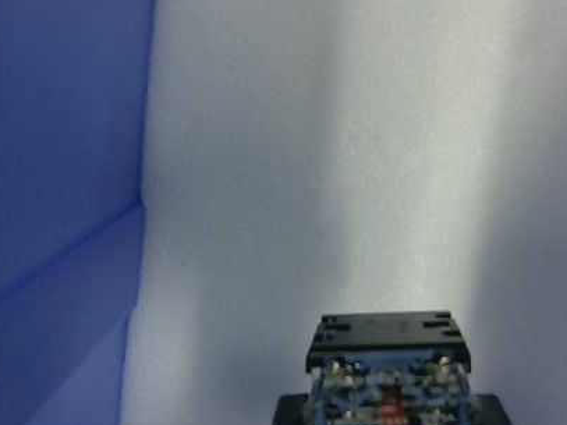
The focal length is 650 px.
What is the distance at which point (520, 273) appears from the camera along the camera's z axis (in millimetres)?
197

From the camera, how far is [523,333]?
20.1 centimetres

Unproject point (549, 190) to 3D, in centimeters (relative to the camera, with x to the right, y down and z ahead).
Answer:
(8.1, -0.7, 19.1)

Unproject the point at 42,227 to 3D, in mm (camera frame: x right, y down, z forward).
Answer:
(-49, 3, 137)

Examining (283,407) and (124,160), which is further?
(124,160)

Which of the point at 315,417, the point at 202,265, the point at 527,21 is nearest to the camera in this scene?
the point at 315,417

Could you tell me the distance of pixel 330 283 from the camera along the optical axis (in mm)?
201

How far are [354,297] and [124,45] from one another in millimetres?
99

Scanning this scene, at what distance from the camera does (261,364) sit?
0.208m

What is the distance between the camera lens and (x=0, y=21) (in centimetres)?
11.1

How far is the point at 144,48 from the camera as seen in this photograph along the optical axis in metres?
0.185

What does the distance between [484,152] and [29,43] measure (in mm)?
127

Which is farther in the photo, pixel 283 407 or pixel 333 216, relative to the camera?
pixel 333 216

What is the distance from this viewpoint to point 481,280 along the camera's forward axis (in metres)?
0.198

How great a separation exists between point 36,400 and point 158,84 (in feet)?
0.302

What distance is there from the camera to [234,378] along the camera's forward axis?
21.0 cm

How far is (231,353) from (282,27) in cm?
10.1

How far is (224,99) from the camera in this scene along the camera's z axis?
7.54 inches

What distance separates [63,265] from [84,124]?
32 millimetres

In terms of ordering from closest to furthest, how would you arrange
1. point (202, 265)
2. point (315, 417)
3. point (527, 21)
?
point (315, 417) → point (527, 21) → point (202, 265)

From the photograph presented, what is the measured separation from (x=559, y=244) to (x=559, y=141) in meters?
0.032

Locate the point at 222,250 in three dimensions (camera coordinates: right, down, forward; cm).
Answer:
(-1.9, 1.2, 20.1)
